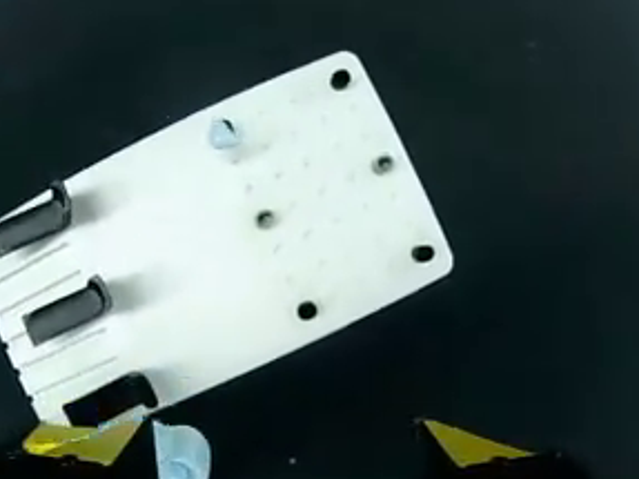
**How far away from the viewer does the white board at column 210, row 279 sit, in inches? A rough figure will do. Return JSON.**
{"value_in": 11}

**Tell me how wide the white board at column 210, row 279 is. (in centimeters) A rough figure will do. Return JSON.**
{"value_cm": 16}

